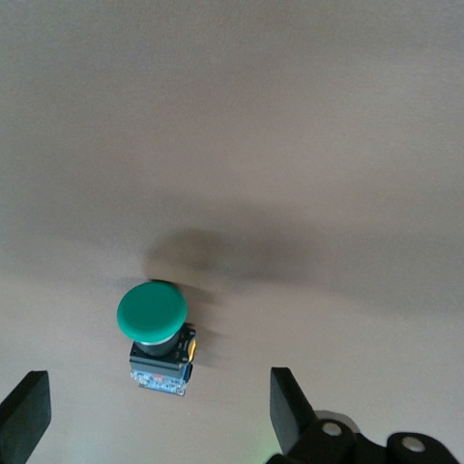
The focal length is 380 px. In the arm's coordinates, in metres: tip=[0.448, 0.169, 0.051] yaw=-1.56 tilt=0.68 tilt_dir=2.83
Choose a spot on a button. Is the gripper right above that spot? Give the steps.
Button: at (154, 324)
Spot straight below the gripper: (194, 276)
Error right in the picture ≈ -0.015 m
Error up in the picture ≈ -0.011 m
Picture right, in the arm's axes = (cos(yaw), sin(yaw)) = (cos(-1.56), sin(-1.56)) = (0.011, -1.000)
Picture up, in the arm's axes = (-sin(yaw), cos(yaw)) = (1.000, 0.011)
Move = error right × picture right + error up × picture up = -0.015 × (0.011, -1.000) + (-0.011) × (1.000, 0.011) = (-0.011, 0.015) m
New position = tip + move = (0.448, 0.169) + (-0.011, 0.015) = (0.437, 0.184) m
Length of the move = √((-0.011)² + 0.015²) = 0.019 m
Lined up (within 0.02 m)? 0.019 < 0.02, so yes
